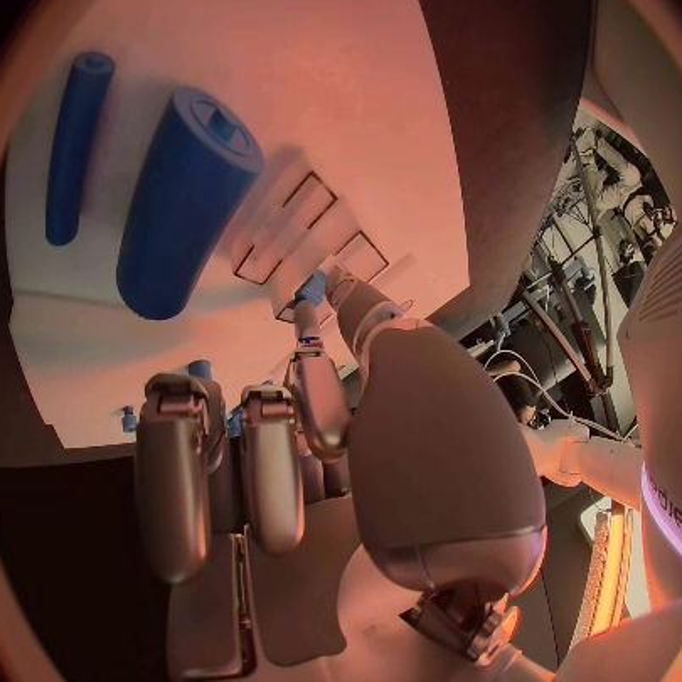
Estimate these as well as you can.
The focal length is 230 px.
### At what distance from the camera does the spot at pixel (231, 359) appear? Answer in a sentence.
The camera is separated from the spot at pixel (231, 359) by 18.6 cm.

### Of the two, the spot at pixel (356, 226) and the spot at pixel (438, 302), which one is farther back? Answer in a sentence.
Of the spot at pixel (356, 226) and the spot at pixel (438, 302), the one farther from the camera is the spot at pixel (438, 302).

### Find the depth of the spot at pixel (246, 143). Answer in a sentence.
The spot at pixel (246, 143) lies at roughly 6.0 cm from the camera.

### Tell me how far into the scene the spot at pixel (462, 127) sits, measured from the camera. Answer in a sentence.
From the lens, the spot at pixel (462, 127) is about 9.4 cm away.

